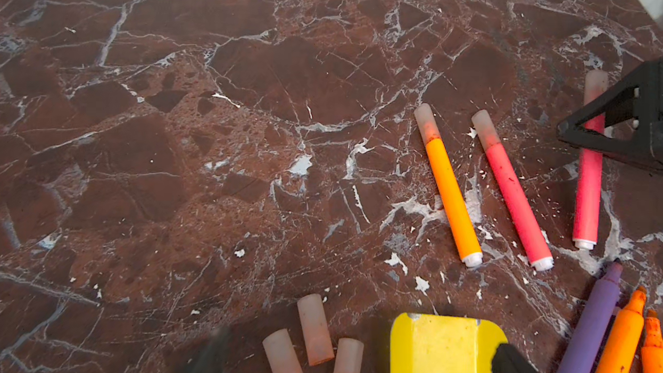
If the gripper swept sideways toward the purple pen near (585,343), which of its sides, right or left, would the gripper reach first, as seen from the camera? left
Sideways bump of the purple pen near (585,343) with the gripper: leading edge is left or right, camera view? right
